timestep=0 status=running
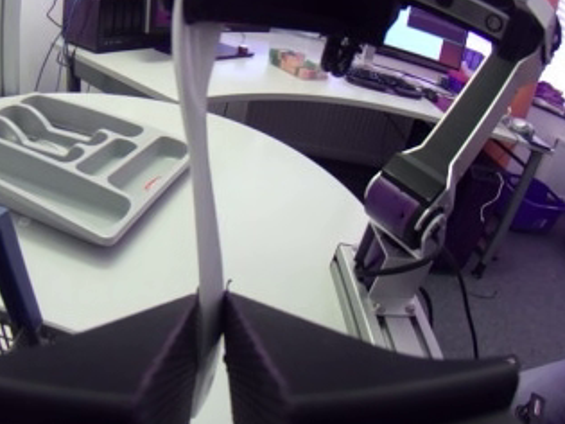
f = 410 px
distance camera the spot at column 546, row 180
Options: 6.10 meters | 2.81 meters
2.81 meters
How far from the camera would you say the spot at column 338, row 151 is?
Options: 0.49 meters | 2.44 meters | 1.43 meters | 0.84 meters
2.44 meters
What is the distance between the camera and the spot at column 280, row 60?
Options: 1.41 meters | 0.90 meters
1.41 meters
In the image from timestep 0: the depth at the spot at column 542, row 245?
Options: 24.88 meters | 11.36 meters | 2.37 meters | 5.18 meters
2.37 meters
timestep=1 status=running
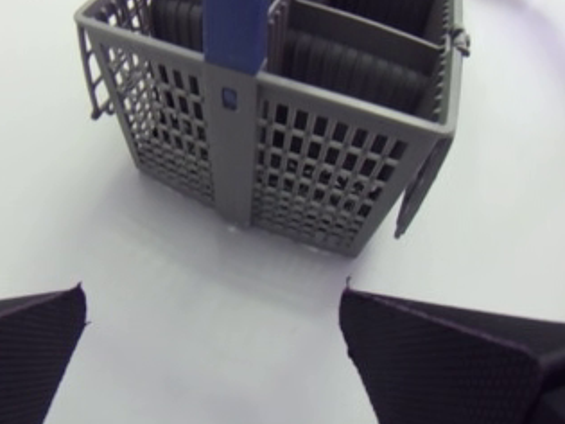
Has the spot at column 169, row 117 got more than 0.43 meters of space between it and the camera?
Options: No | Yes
No
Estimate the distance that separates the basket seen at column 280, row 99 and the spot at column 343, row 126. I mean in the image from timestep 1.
0.03 meters.
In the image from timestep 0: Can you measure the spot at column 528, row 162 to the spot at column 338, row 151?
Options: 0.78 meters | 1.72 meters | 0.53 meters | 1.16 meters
1.16 meters
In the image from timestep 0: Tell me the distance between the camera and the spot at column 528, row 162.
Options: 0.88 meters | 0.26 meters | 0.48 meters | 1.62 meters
1.62 meters
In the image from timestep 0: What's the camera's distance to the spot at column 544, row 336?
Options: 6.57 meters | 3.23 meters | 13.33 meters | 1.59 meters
1.59 meters
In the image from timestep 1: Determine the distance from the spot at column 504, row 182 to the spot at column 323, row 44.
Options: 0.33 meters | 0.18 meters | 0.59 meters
0.18 meters
